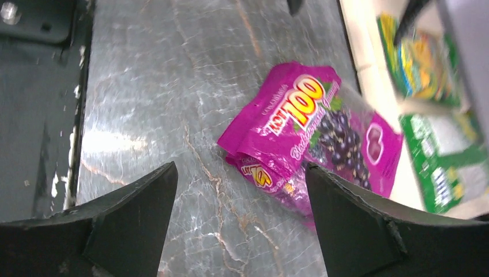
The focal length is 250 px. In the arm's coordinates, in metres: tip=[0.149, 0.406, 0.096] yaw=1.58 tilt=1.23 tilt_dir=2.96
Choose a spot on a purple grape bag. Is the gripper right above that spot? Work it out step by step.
Purple grape bag: at (308, 121)
Spot straight below the gripper: (196, 182)
Gap right in the picture: about 0.076 m
Gap up in the picture: about 0.050 m
Picture right, in the arm's axes = (cos(yaw), sin(yaw)) = (cos(1.58), sin(1.58)) = (-0.009, 1.000)
Picture up, in the arm's axes = (-sin(yaw), cos(yaw)) = (-1.000, -0.009)
Move = gap right * picture right + gap up * picture up = 0.076 * (-0.009, 1.000) + 0.050 * (-1.000, -0.009) = (-0.051, 0.076) m
Goal = tip + move = (0.149, 0.406) + (-0.051, 0.076) = (0.098, 0.482) m
Length of the move = sqrt((-0.051)^2 + 0.076^2) = 0.092 m
Lined up (within 0.02 m)? 0.092 >= 0.02, so no
